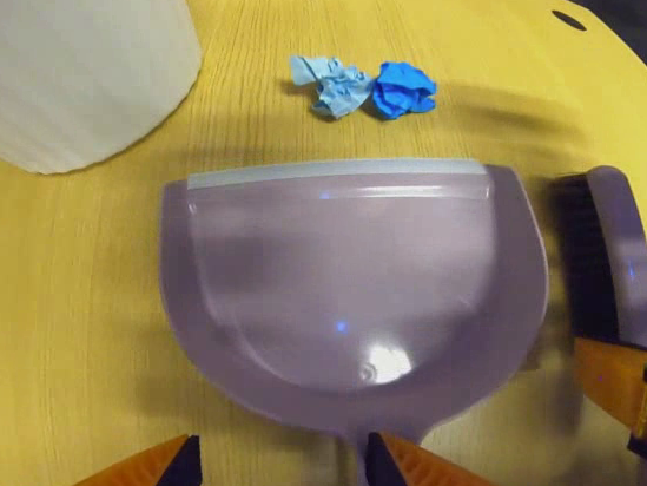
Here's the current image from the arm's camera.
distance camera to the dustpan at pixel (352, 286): 8.3 inches.
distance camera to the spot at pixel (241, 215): 8.4 inches.
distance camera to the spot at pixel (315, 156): 9.6 inches.
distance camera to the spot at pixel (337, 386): 7.5 inches.
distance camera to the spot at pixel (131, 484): 3.2 inches.
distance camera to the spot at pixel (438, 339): 8.0 inches.
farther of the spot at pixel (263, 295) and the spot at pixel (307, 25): The spot at pixel (307, 25).
